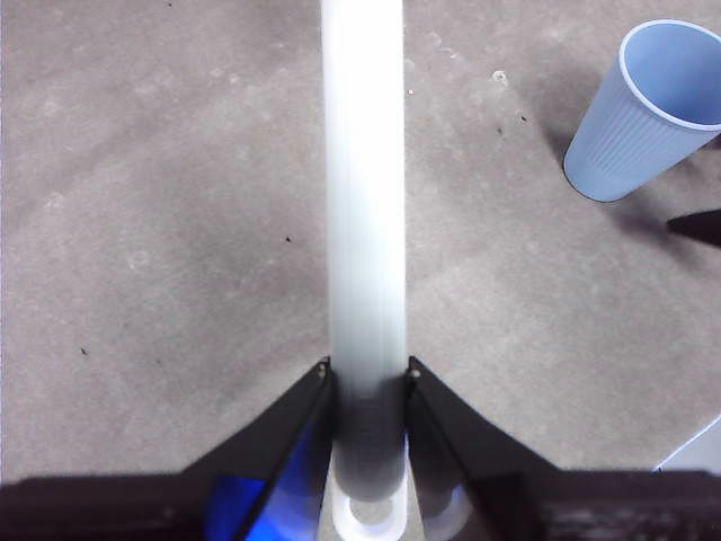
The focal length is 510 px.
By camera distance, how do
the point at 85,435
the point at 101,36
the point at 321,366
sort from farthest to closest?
the point at 101,36, the point at 85,435, the point at 321,366

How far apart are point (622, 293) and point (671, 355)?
0.051 m

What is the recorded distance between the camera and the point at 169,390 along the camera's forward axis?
31.2 centimetres

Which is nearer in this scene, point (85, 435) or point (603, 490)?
point (603, 490)

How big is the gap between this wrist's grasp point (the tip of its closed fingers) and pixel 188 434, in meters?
0.213

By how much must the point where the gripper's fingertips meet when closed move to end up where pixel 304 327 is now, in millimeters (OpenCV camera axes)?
(-42, 10, 201)

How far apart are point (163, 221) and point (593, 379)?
307 mm

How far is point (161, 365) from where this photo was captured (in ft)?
1.039

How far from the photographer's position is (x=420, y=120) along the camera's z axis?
403 mm

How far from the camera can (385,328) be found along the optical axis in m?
0.115

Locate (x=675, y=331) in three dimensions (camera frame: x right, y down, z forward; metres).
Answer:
(0.211, 0.042, 0.355)

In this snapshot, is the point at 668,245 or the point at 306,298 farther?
the point at 668,245

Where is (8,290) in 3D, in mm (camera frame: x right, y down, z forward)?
(-228, 12, 325)

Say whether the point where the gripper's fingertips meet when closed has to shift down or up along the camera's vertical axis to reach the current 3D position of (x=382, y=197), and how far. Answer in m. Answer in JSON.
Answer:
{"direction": "up", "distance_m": 0.043}

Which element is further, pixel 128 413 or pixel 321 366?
pixel 128 413

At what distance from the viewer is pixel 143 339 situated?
32.1 cm

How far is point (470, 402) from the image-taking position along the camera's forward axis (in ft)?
1.067

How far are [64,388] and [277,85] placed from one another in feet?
0.854

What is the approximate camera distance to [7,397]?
0.302 metres

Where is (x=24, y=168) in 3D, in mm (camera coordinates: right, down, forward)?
(-240, -72, 358)

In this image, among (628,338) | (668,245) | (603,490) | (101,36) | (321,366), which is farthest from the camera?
(101,36)

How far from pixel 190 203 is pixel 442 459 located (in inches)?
12.23

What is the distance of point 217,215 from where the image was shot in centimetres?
35.7

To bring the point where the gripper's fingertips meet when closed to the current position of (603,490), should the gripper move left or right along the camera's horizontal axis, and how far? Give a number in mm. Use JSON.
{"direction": "right", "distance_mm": 25}

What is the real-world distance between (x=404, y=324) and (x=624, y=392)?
277 millimetres

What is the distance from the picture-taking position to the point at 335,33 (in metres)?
0.109

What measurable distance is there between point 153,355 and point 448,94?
29.4cm
